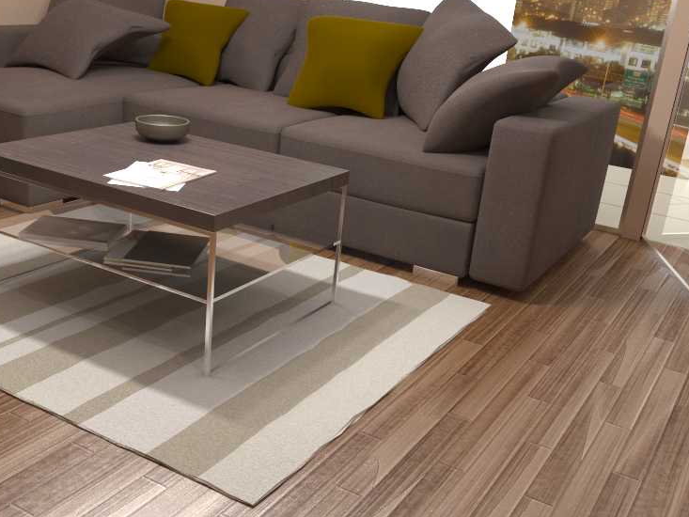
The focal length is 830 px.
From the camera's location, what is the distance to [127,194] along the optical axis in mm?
2666

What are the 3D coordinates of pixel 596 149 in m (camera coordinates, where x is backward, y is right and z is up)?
(-4.12, 1.22, 0.52)

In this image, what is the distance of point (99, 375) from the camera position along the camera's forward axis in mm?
2625

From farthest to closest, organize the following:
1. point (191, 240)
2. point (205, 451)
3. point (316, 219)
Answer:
point (316, 219) > point (191, 240) > point (205, 451)

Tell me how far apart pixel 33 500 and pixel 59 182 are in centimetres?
118

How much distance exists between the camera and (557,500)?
2.27 meters

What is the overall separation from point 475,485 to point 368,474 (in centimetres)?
29

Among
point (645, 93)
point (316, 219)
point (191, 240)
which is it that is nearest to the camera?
point (191, 240)

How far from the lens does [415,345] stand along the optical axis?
310 centimetres

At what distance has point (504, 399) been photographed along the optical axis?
9.16 ft

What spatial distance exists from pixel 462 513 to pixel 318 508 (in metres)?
0.38

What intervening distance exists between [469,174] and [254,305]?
1073 mm

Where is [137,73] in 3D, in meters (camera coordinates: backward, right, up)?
(-4.89, -1.22, 1.08)

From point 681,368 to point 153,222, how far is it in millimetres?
2106

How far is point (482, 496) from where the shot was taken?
225 cm

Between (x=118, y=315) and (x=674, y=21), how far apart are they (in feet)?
10.4

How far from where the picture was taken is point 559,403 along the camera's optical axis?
280 cm

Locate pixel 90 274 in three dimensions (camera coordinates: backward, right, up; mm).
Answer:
(-3413, -1053, -68)

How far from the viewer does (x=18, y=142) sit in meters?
3.13

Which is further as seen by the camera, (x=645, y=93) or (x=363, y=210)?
(x=645, y=93)

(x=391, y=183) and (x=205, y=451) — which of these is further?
(x=391, y=183)

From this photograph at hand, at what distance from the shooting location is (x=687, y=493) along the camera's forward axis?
238 cm

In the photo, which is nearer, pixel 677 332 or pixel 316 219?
pixel 677 332
